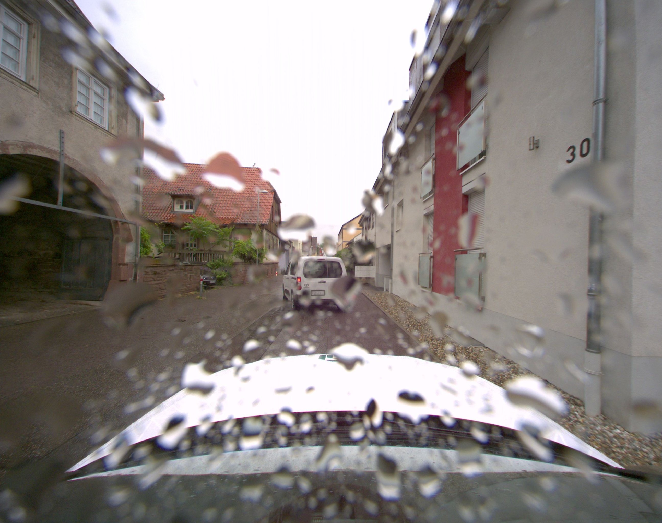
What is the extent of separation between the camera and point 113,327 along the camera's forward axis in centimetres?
532

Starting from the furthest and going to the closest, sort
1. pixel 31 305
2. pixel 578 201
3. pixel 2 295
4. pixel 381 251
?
pixel 381 251 > pixel 2 295 > pixel 31 305 > pixel 578 201

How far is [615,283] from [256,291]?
12434mm

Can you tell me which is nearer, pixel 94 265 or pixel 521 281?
pixel 521 281

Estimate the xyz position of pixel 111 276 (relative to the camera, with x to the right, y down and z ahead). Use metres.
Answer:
(-7.02, 0.51, 7.76)

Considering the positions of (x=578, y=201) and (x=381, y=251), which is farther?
(x=381, y=251)

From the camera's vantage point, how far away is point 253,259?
1731cm

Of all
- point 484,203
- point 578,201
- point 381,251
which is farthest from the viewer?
point 381,251

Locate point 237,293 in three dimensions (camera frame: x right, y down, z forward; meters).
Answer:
(-4.57, 1.55, 11.57)

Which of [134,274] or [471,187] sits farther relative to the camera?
[134,274]

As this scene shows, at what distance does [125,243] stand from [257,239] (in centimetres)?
940

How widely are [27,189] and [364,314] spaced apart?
440 inches

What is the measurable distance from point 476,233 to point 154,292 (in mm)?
10544

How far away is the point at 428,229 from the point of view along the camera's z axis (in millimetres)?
8177

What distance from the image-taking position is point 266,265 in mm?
19748

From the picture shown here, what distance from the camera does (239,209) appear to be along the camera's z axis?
19352mm

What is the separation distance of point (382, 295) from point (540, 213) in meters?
8.65

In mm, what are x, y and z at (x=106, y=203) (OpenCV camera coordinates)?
(-6790, -1661, 7354)

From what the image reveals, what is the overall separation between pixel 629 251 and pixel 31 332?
9.25 meters

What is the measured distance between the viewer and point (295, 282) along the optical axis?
7.50 metres

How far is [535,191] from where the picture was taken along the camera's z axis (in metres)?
3.53

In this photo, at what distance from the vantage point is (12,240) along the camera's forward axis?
7703 mm

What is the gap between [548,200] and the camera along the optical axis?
3.29 m
